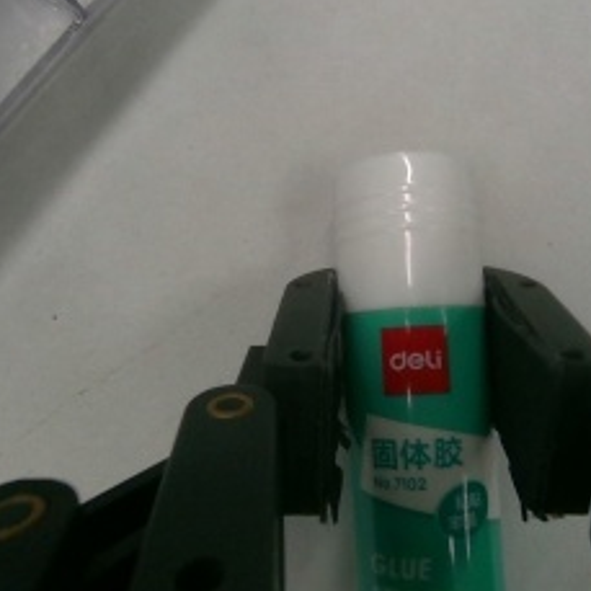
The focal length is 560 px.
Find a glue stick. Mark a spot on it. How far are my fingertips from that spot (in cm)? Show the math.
Where the fingertips would meet: at (399, 321), depth ≈ 11.4 cm
Glue stick: at (424, 491), depth ≈ 7.4 cm
Ahead = object depth - fingertip depth = 7.4 - 11.4 = -4.0 cm
Right of the fingertips ≈ 0.0 cm
Down from the fingertips ≈ 2.0 cm
Distance = √(ahead² + right² + down²) = √((-4.0)² + 0.0² + 2.0²) = 4.5 cm
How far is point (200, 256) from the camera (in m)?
0.114
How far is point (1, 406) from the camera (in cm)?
10.9
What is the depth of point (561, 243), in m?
0.117
